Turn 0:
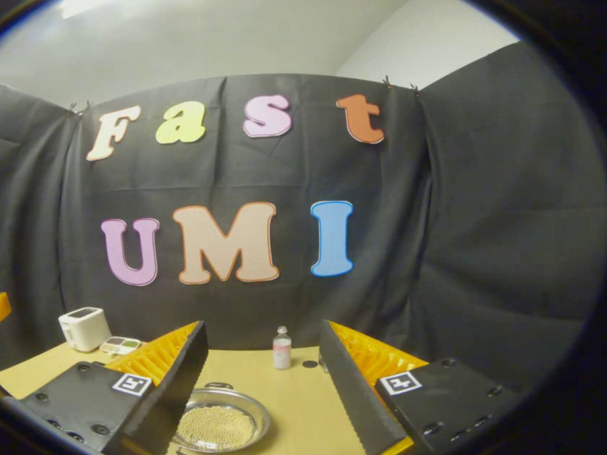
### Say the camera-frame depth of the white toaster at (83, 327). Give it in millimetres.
Relative to the camera, the white toaster at (83, 327) sits at a depth of 456mm.

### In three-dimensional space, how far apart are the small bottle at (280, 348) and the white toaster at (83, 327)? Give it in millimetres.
The 3D distance between the small bottle at (280, 348) and the white toaster at (83, 327) comes to 716mm.

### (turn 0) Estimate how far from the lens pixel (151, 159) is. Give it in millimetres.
From the lens, pixel (151, 159) is about 736mm away.

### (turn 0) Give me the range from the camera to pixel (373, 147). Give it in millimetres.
Pixel (373, 147) has a depth from the camera of 926mm.

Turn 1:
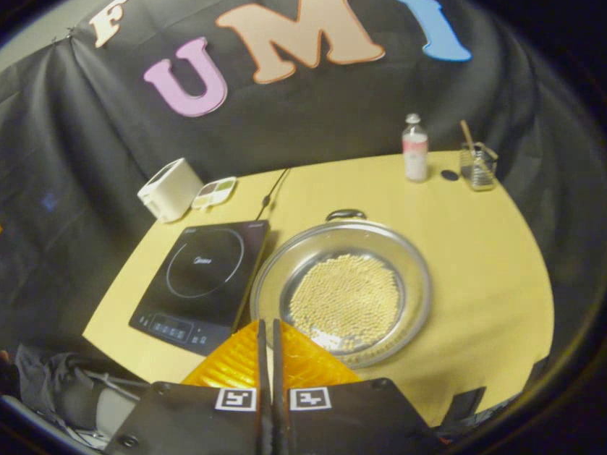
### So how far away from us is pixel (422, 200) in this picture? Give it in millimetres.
Along the camera's viewing axis, pixel (422, 200) is 525mm out.

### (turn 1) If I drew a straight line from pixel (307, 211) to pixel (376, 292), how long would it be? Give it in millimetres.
The actual distance between pixel (307, 211) and pixel (376, 292) is close to 304mm.

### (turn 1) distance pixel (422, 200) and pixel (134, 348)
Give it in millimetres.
As the crow flies, pixel (422, 200) to pixel (134, 348) is 775mm.

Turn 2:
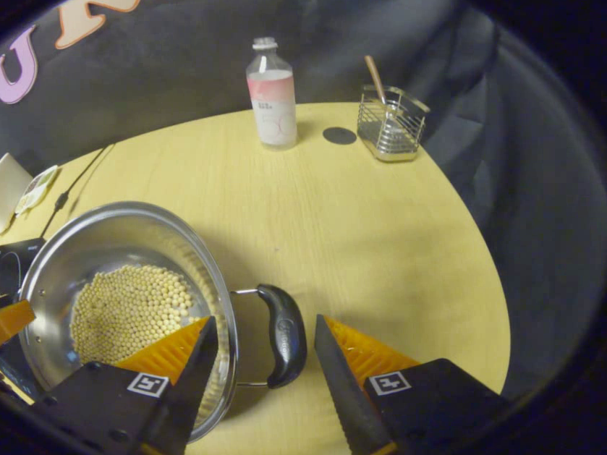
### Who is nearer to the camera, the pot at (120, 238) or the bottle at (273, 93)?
Measured from the camera, the closer of the pot at (120, 238) and the bottle at (273, 93) is the pot.

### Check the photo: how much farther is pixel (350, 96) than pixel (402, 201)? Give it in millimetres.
Measured from the camera, pixel (350, 96) sits behind pixel (402, 201) by 152mm.

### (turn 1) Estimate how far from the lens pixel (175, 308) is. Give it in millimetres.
Pixel (175, 308) is at a depth of 358mm.

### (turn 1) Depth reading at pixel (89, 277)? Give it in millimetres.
Looking through the camera, pixel (89, 277) is about 625mm away.

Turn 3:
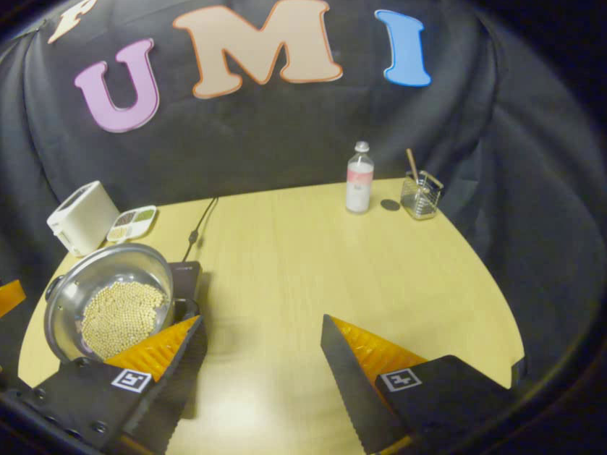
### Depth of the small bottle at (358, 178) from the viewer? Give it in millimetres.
Along the camera's viewing axis, the small bottle at (358, 178) is 514mm out.

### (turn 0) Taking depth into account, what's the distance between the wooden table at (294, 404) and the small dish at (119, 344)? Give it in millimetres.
Going straight from the wooden table at (294, 404) to the small dish at (119, 344) covers 715mm.

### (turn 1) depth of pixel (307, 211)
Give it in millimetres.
The z-distance from the camera to pixel (307, 211) is 594mm.

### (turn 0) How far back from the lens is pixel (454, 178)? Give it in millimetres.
The z-distance from the camera to pixel (454, 178) is 801mm.

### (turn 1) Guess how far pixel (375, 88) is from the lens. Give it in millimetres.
The camera is separated from pixel (375, 88) by 515mm.

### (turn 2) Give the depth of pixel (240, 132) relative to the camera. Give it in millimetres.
Pixel (240, 132) lies at roughly 370mm from the camera.

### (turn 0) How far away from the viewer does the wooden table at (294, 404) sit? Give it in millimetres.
Measured from the camera, the wooden table at (294, 404) is 465mm away.

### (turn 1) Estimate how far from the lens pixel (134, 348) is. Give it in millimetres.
From the lens, pixel (134, 348) is about 338mm away.

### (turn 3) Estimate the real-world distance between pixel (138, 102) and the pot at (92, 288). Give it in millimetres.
Pixel (138, 102) and the pot at (92, 288) are 519mm apart.

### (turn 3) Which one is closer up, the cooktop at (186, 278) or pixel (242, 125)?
Looking at the cooktop at (186, 278) and pixel (242, 125), what sits nearer the lens is the cooktop at (186, 278).

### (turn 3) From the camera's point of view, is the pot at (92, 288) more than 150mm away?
Yes.

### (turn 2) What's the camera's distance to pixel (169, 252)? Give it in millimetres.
The image puts pixel (169, 252) at a depth of 192mm.

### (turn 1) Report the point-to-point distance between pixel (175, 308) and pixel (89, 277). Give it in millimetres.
Pixel (175, 308) and pixel (89, 277) are 680mm apart.

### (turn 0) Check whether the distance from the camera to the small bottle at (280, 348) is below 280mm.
No.

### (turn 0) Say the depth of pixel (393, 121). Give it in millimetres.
Pixel (393, 121) is at a depth of 937mm.

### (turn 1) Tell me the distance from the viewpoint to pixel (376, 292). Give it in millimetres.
Pixel (376, 292) appears at a camera distance of 371mm.

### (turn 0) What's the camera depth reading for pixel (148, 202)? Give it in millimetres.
The range from the camera to pixel (148, 202) is 730mm.

